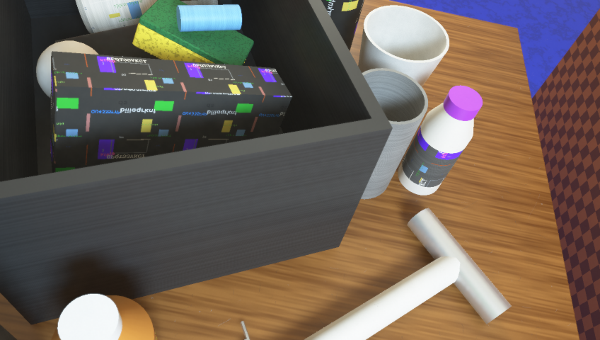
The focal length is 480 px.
The z-distance from the camera to the cylinder at (209,18) is 15.8 inches.
Ranking the spot at (188,294) and the cup at (402,42) by depth, the farther comes out as the cup at (402,42).
From the camera's viewpoint, the farther of the box at (155,107) and the spot at (392,292) is the spot at (392,292).
The spot at (408,177) appears at a camera distance of 19.2 inches.
